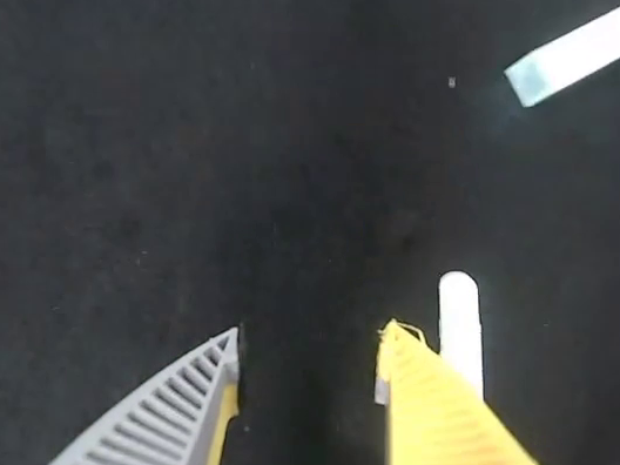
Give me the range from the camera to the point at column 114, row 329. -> That's 158 millimeters.
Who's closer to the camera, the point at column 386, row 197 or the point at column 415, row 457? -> Looks like the point at column 415, row 457.
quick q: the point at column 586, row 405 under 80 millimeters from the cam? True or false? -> false
